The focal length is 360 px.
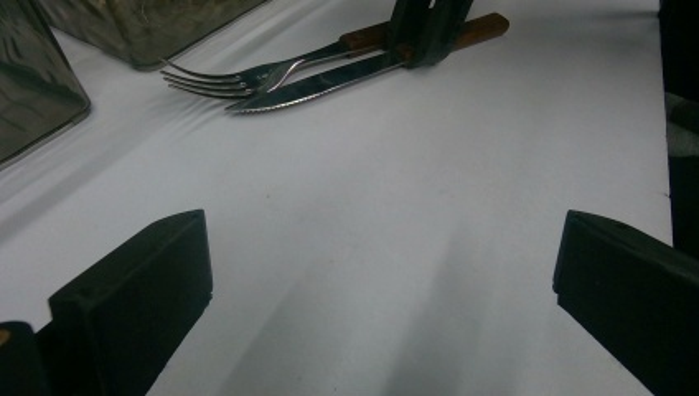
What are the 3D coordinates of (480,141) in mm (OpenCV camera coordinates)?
(69, -30, 188)

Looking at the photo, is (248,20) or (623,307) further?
(248,20)

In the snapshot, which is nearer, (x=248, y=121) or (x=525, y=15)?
(x=248, y=121)

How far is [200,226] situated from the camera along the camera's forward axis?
0.253 ft

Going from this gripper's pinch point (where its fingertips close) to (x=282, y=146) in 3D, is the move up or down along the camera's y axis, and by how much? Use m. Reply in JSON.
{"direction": "up", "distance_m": 0.032}

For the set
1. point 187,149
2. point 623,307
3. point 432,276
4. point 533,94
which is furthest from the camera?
point 533,94

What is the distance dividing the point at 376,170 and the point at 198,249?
104mm

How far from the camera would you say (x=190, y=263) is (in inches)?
2.91

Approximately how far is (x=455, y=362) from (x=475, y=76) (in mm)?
172

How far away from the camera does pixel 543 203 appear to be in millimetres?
167

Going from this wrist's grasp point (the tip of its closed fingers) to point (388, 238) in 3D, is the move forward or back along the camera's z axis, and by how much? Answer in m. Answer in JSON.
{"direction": "forward", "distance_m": 0.033}

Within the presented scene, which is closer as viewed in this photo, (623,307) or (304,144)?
(623,307)

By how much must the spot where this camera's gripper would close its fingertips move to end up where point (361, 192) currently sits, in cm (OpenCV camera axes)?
(-0.4, -1.0, 4.6)

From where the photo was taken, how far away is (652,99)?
0.742 ft

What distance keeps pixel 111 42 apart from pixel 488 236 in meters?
0.209

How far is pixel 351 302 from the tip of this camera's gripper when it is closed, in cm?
3.5

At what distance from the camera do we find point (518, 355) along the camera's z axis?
124 millimetres

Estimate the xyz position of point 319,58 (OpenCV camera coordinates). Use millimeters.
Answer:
(-18, -81, 208)

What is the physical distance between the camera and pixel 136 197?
0.476ft

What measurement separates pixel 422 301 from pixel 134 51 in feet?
0.605

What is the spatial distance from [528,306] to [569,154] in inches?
3.82

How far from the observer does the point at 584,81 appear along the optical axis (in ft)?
0.762

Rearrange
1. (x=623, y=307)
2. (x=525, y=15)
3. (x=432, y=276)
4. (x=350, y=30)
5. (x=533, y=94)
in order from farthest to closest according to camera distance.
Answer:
(x=525, y=15), (x=350, y=30), (x=533, y=94), (x=432, y=276), (x=623, y=307)

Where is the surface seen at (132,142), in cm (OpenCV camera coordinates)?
(-9.9, -2.5, 16.2)

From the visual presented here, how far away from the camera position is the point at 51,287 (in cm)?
12.0

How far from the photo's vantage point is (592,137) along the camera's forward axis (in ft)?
0.653

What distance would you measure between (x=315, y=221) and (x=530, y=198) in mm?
101
